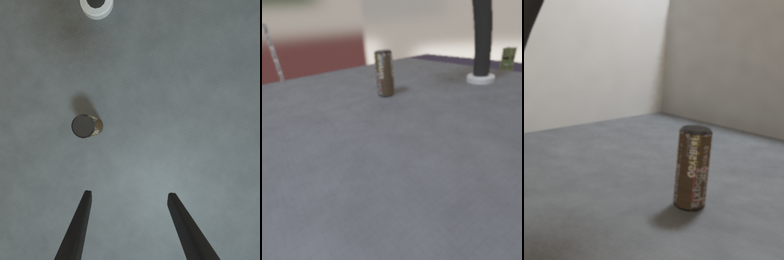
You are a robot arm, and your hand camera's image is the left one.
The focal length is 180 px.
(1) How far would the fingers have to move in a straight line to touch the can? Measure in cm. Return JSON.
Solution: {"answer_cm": 30.1}
